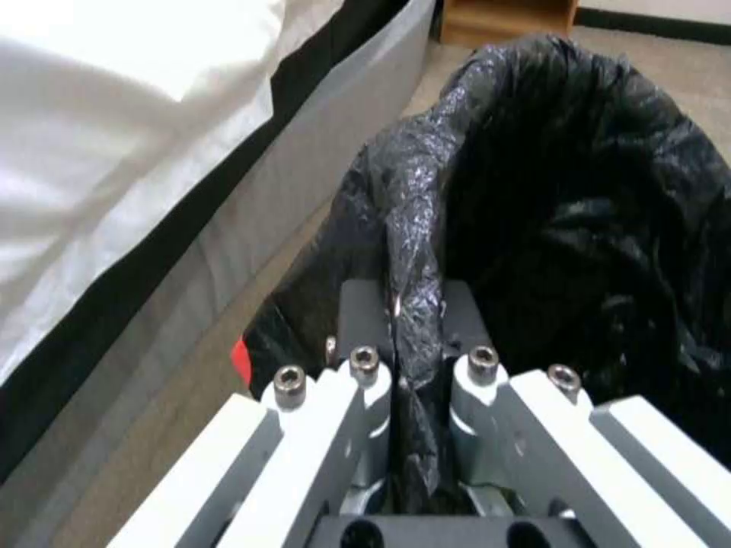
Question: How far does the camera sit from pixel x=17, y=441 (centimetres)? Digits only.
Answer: 28.9

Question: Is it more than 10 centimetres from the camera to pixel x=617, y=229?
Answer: Yes.

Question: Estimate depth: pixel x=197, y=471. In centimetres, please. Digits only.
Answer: 6.7

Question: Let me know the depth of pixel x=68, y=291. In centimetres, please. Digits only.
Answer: 26.3

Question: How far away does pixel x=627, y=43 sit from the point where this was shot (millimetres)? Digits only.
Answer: 1273

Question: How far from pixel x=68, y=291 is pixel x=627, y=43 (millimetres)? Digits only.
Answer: 1623

